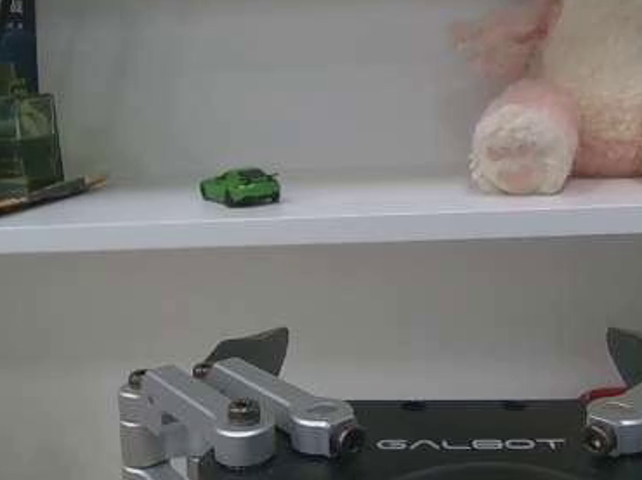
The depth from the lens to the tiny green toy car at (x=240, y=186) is 48.6 centimeters.
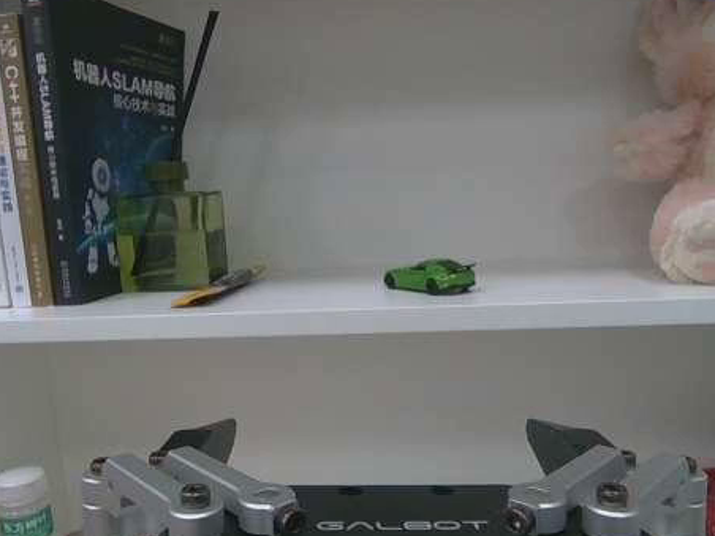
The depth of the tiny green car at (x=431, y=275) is 47.0 centimeters.
